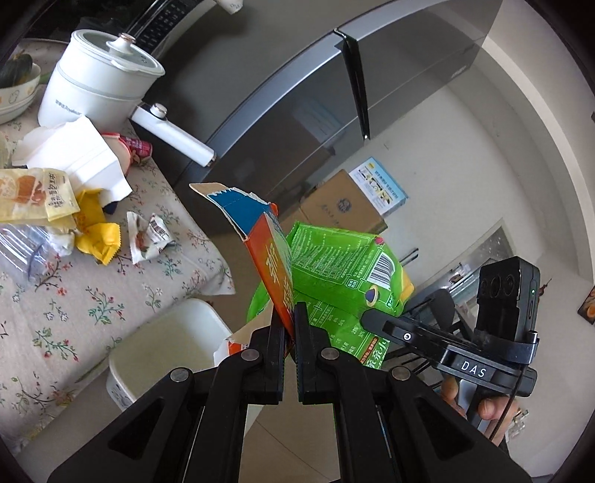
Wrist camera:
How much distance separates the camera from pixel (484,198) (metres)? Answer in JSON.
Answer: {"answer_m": 1.986}
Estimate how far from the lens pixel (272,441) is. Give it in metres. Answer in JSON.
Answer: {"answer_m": 0.551}
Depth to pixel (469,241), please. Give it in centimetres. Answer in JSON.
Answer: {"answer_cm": 215.2}
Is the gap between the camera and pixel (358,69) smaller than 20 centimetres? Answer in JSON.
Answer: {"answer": false}
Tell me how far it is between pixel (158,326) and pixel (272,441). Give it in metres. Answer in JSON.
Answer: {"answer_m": 0.554}
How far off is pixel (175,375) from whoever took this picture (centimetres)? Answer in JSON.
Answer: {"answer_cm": 5.7}
